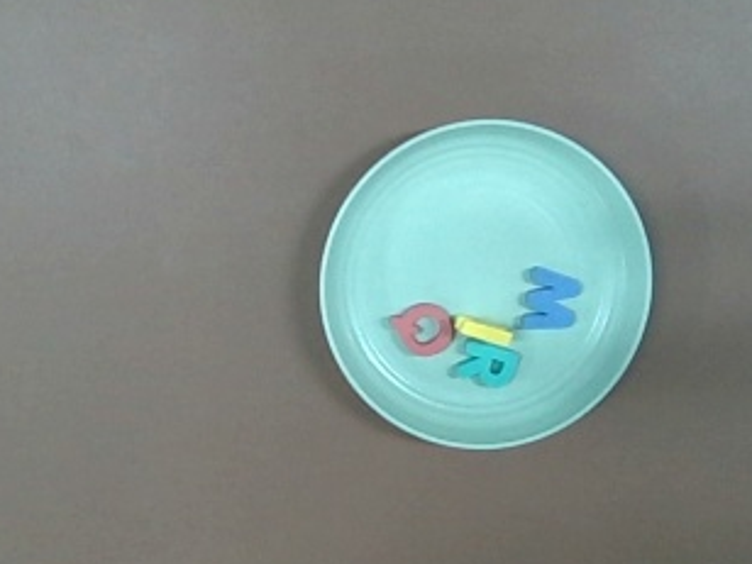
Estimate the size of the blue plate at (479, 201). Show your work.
Physical span ~ 19.9 cm
Edges: (321, 284), (650, 284)
Span in the image = 650 - 321 = 329 px
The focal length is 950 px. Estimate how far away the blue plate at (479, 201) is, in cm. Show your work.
Distance from the camera = focal length * physical span / span in the image = 950 * 19.9 / 329 = 57.5 cm
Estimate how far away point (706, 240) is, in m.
0.591
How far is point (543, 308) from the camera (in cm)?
58.5
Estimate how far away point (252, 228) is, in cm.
58.3
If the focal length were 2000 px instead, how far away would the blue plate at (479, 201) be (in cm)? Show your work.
Distance from the camera = focal length * physical span / span in the image = 2000 * 19.9 / 329 = 121.0 cm
